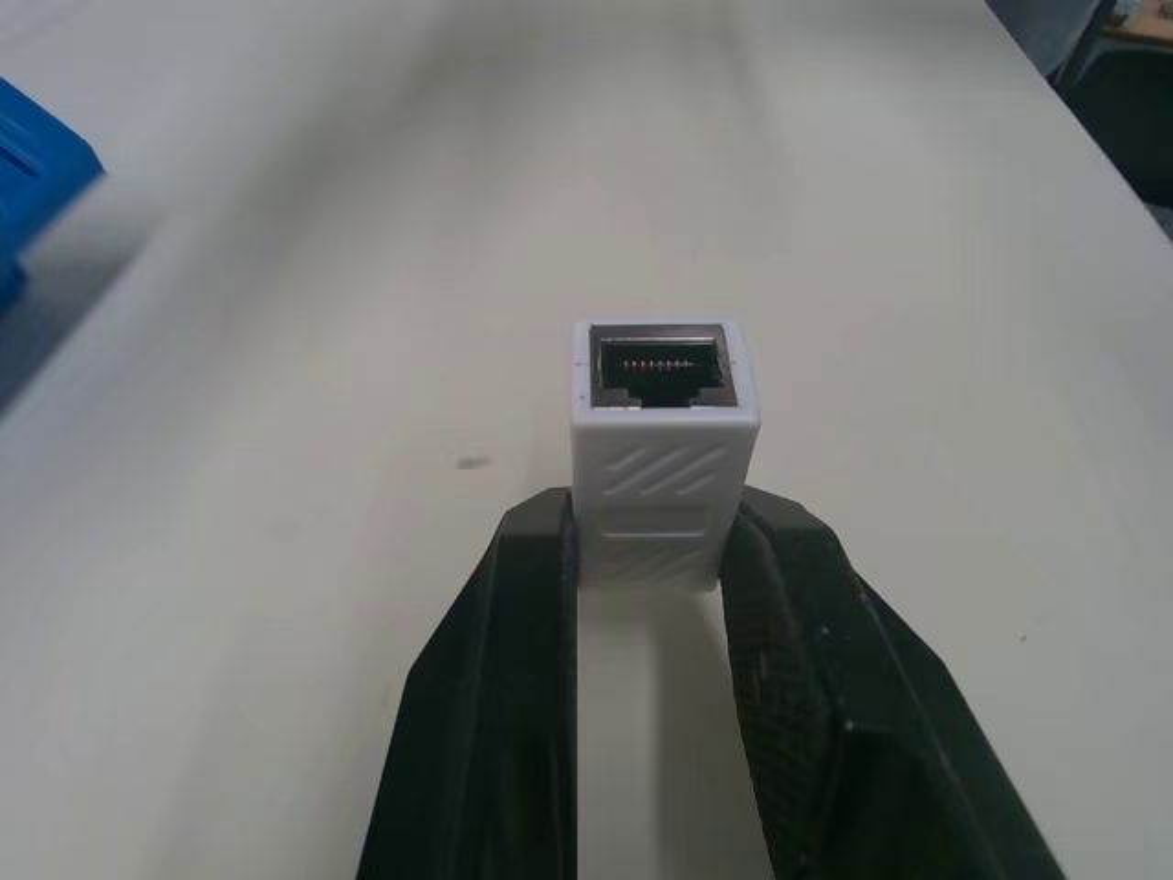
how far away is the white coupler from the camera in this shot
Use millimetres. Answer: 81
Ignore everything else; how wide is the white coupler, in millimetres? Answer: 20
